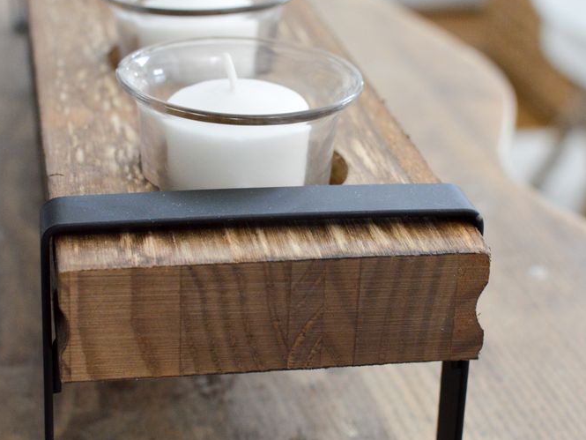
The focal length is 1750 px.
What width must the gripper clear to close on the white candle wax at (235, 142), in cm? Around 3.6 cm
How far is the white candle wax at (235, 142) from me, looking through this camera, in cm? Around 43.1 cm
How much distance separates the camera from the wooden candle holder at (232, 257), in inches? Around 16.0 in
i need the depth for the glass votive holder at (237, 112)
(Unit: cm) Around 43.5 cm
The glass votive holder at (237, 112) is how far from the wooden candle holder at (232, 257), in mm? Around 44 mm
